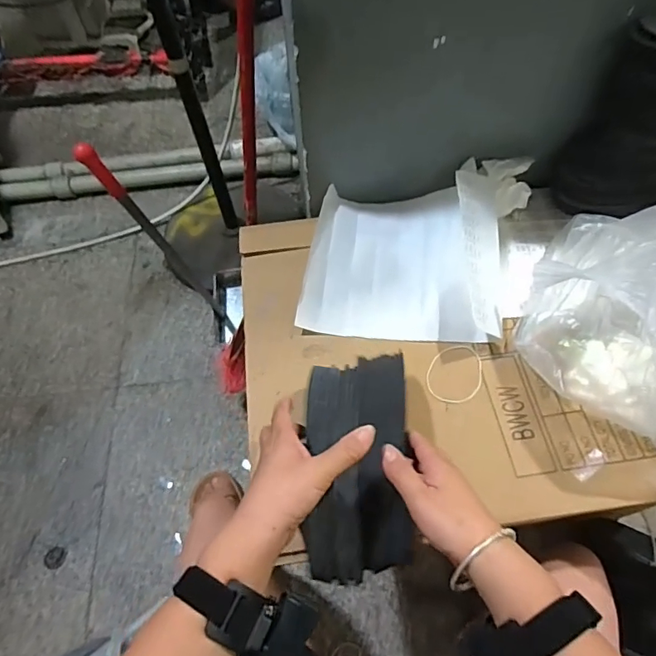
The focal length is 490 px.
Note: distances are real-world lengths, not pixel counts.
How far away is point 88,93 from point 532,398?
1.956 m

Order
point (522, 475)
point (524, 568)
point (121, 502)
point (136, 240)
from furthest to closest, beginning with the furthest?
point (136, 240)
point (121, 502)
point (522, 475)
point (524, 568)

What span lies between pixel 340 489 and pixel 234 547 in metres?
0.132

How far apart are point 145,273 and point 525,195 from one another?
1.083 meters

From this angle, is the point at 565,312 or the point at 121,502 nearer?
the point at 565,312

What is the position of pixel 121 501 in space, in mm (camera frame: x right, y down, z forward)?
(-451, 379, 1070)

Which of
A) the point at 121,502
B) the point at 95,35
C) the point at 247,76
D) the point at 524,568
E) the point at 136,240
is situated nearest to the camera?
the point at 524,568

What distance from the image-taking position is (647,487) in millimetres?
487

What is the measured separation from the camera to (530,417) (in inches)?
20.87

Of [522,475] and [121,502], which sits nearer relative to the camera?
[522,475]

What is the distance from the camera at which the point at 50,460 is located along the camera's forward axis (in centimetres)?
112.6

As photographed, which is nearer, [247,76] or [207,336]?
[247,76]

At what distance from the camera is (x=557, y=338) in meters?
0.544

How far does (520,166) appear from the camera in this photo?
0.646 m

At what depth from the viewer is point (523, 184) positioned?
2.106 feet

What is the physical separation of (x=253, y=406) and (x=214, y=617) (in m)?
0.263

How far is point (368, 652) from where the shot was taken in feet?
3.016

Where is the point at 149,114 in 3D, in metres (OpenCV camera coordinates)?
(-0.641, -0.765, 1.759)

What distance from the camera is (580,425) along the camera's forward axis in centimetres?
52.5

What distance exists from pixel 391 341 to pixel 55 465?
92.5 cm

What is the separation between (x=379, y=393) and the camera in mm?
480

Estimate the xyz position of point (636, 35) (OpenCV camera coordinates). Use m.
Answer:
(0.324, -0.307, 0.514)

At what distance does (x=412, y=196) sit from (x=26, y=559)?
1.048 meters
